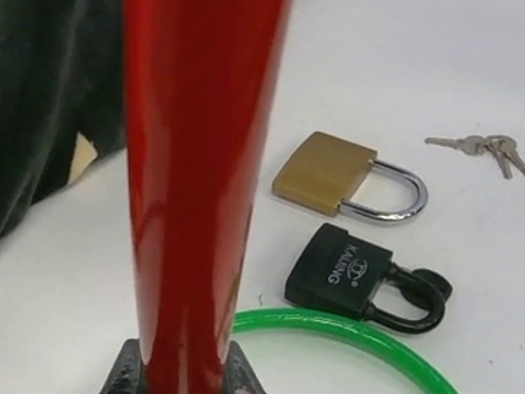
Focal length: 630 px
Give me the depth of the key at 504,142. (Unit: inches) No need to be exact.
About 18 in
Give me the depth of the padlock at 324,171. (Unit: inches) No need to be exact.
About 17 in
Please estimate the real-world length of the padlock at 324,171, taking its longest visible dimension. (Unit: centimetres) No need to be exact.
About 10 cm
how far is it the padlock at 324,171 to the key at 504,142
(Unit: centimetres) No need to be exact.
About 14 cm
